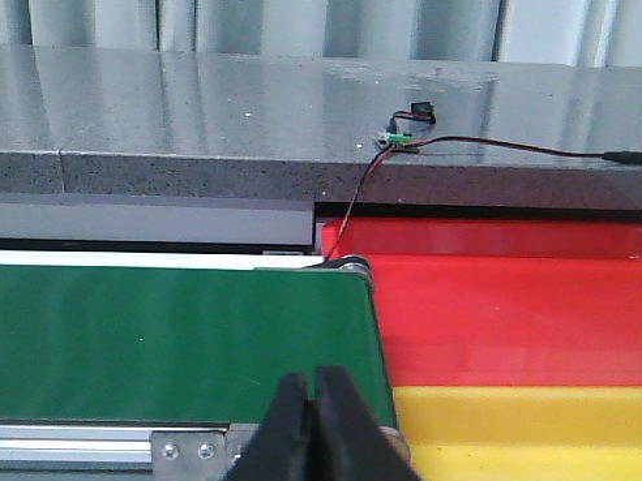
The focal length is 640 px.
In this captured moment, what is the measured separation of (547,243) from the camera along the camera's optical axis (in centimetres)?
60.5

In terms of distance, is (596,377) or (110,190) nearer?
(596,377)

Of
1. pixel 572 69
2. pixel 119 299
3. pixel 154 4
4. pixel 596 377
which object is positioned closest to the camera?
pixel 119 299

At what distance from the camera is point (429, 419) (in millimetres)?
374

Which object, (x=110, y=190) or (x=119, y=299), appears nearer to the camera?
(x=119, y=299)

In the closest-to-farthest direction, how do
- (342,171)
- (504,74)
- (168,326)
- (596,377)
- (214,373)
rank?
(214,373), (168,326), (596,377), (342,171), (504,74)

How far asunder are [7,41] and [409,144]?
0.925m

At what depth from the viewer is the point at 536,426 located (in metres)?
0.376

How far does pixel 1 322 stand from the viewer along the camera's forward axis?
13.85 inches

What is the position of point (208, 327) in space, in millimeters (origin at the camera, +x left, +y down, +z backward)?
(63, 49, -356)

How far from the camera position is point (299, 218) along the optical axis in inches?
23.43

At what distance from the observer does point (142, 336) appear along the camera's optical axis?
34.5cm

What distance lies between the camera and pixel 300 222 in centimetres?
59.8

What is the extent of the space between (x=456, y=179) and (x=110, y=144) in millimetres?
311

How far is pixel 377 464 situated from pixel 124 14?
4.004ft

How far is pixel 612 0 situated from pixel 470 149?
71.9cm

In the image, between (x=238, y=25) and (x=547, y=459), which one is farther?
(x=238, y=25)

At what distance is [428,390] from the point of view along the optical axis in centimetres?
37.5

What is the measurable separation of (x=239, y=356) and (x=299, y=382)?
0.761 feet

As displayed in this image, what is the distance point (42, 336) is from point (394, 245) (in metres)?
0.341

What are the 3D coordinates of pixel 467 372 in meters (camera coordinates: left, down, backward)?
(-0.100, 0.090, -0.442)

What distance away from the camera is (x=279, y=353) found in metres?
0.337

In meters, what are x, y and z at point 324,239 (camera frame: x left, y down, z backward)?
(-0.003, -0.001, -0.572)
